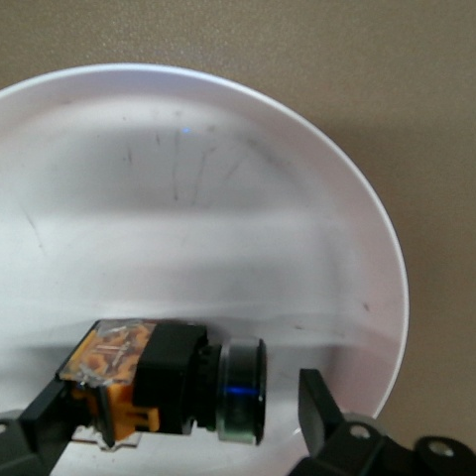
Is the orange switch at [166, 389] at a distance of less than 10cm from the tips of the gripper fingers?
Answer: Yes
